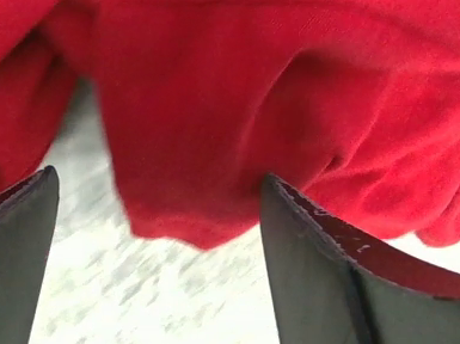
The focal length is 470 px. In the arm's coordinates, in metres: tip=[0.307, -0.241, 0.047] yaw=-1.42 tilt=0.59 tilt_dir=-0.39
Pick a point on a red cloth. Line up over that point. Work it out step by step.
Red cloth: pixel (319, 11)
Spot straight below the gripper: (157, 182)
Offset right in the image ≈ 0.034 m
Offset up in the image ≈ 0.056 m
Image right, in the arm's axes = (cos(yaw), sin(yaw)) = (cos(-1.42), sin(-1.42)) = (0.150, -0.989)
Image up, in the arm's axes = (-sin(yaw), cos(yaw)) = (0.989, 0.150)
Move = offset right · image right + offset up · image up = 0.034 · (0.150, -0.989) + 0.056 · (0.989, 0.150) = (0.060, -0.025) m
New position = tip + move = (0.307, -0.241) + (0.060, -0.025) = (0.367, -0.266) m
Distance to move = √(0.060² + (-0.025)²) = 0.065 m
Lined up already (within 0.02 m)? 0.065 ≥ 0.02, so no
